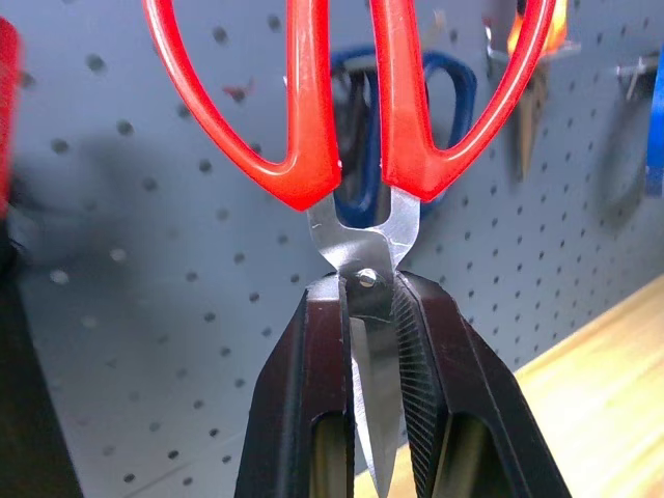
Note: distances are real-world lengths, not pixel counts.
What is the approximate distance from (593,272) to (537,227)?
104mm

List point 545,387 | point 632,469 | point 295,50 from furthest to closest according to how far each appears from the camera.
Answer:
point 545,387, point 632,469, point 295,50

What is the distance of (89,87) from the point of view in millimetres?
156

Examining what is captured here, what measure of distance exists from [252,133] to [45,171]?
0.279 ft

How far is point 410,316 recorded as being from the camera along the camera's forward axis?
84 millimetres

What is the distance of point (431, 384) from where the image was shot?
6.5 cm

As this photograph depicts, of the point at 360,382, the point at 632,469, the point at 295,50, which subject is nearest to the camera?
the point at 295,50

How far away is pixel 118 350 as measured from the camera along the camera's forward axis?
0.198 metres

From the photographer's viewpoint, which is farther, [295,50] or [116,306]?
[116,306]

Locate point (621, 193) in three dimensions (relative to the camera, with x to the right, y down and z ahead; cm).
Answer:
(24.1, -4.8, 33.2)

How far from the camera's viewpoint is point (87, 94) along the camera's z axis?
6.16 inches

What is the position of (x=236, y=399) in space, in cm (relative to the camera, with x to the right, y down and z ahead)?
(-5.5, 8.8, 24.0)

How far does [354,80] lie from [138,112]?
9.0cm

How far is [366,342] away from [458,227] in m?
0.183

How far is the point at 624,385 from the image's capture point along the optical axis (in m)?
0.326

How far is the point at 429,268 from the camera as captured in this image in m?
0.268

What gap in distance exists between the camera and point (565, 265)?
1.096 feet

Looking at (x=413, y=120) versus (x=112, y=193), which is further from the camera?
(x=112, y=193)

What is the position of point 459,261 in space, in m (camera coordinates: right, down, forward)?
(0.088, 0.007, 0.278)

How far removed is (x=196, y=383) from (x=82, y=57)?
6.45 inches

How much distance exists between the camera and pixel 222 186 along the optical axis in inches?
7.55

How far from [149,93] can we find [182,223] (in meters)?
0.057
